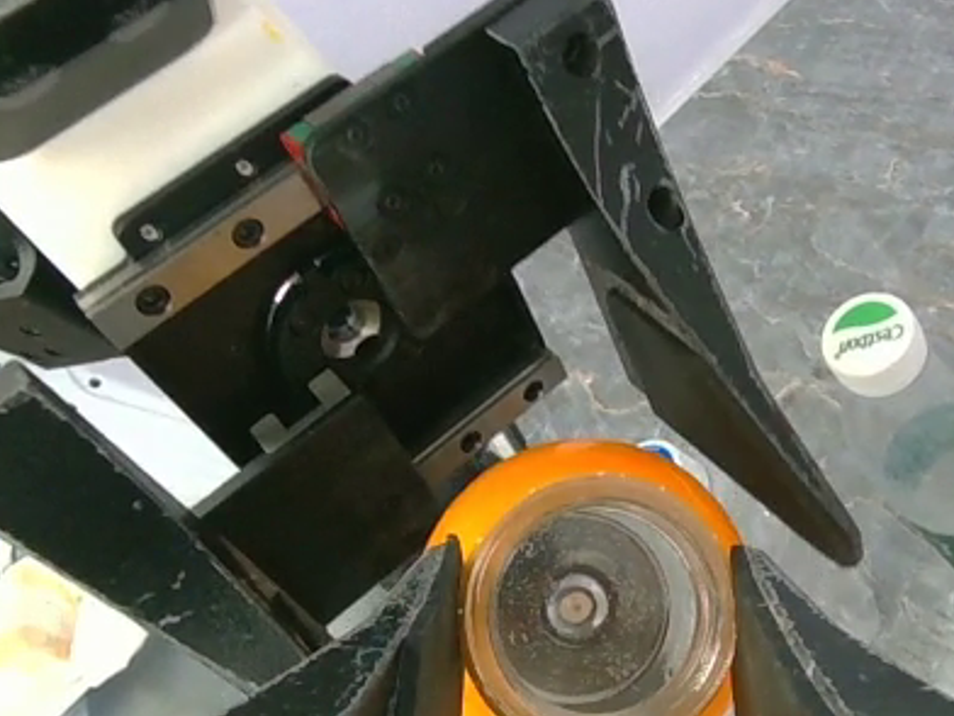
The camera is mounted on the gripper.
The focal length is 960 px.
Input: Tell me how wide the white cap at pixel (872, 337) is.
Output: Best guess: 32 millimetres.
